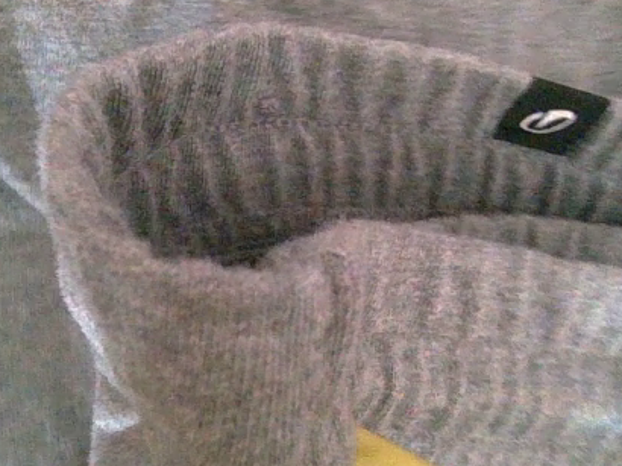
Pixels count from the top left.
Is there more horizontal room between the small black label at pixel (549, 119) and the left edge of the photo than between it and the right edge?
yes
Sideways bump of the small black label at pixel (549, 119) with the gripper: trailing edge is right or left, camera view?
left
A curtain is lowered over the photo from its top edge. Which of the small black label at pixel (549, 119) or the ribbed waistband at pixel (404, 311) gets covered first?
the small black label
